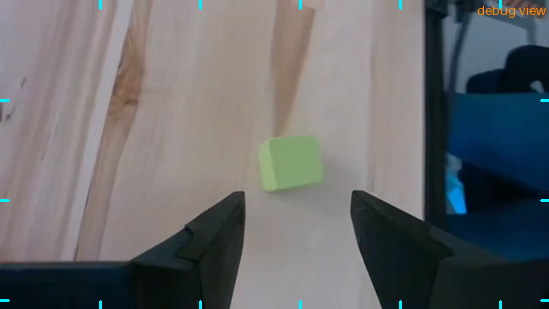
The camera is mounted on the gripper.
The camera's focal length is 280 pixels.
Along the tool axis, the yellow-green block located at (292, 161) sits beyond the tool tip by 5.1 centimetres.
